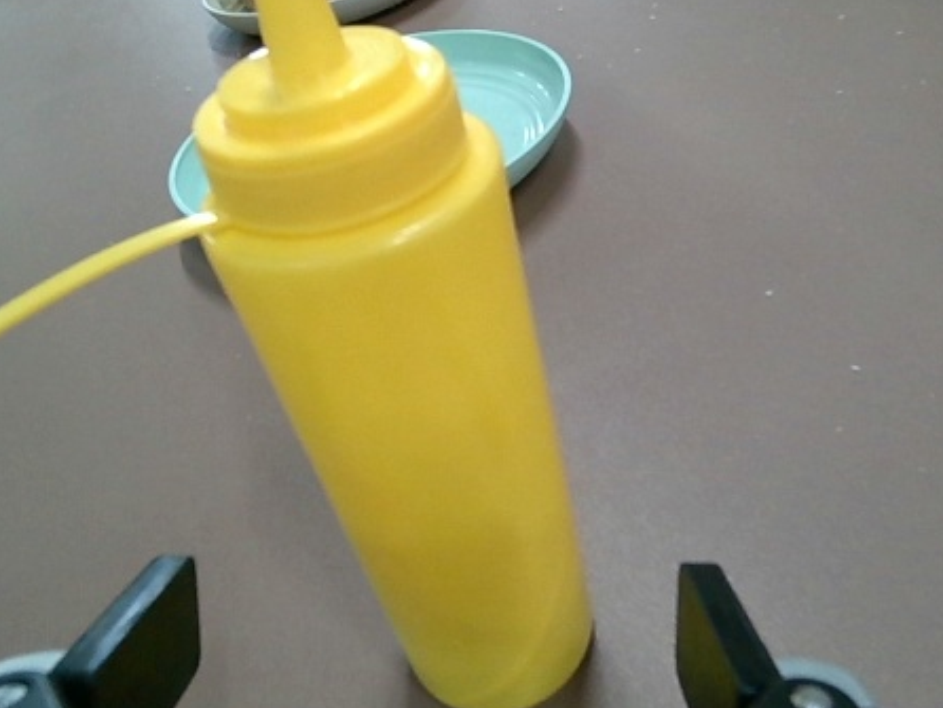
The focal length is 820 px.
how far is the mint-green plate @ x=510, y=77 away from the gripper tips
(Unit: inches) Roughly is fine. Digits only. -> 12
In this image, is the yellow squeeze bottle @ x=360, y=248 less than 6 inches from the tips of the fingers? -> Yes.
